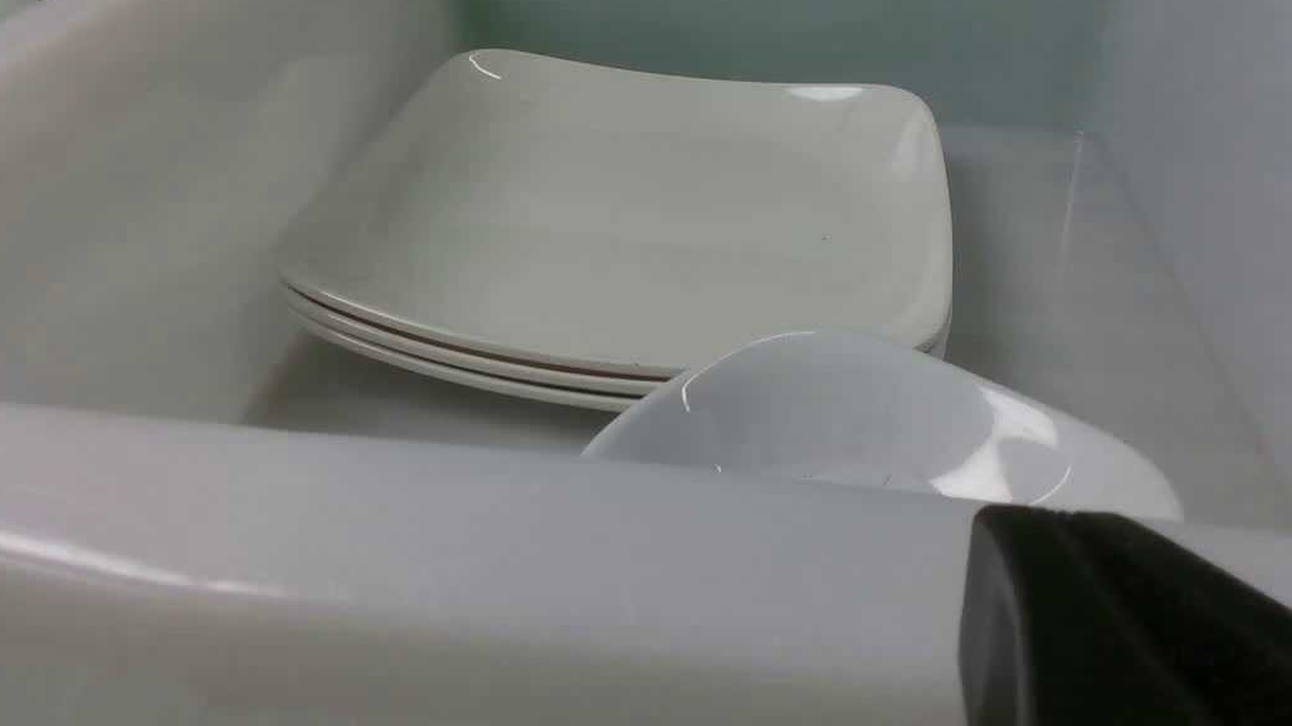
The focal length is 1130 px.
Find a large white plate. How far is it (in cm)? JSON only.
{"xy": [610, 220], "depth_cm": 45.6}
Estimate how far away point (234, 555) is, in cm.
14.1
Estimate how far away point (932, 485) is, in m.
0.281
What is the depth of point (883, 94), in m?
0.506
